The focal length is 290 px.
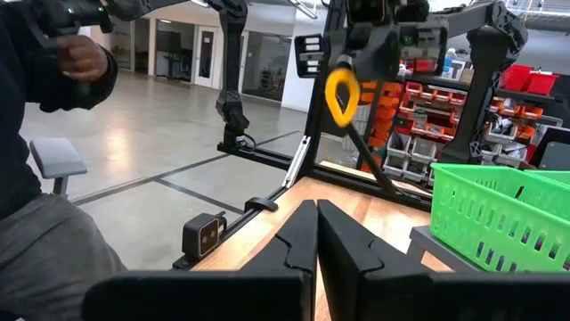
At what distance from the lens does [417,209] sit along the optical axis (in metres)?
0.695

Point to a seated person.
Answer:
(12, 116)

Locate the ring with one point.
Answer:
(341,96)

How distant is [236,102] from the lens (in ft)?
2.712

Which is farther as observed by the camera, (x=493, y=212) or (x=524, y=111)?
(x=524, y=111)

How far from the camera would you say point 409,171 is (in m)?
2.194

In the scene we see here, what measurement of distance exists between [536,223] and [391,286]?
0.614 ft

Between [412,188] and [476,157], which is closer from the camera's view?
[476,157]

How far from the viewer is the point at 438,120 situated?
208.4cm

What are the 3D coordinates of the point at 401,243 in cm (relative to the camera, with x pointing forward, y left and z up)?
(52.8, -21.0, -15.0)

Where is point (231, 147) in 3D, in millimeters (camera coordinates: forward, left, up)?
(897, 176, 47)

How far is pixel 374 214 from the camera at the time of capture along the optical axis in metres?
0.631

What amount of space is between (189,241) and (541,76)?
218.9 centimetres

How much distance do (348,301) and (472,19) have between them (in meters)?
0.622

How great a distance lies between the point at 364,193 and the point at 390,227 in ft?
0.553

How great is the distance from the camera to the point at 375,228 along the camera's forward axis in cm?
56.9

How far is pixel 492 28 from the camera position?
0.550m

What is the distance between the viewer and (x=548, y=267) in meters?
0.170

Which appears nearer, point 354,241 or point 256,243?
point 354,241
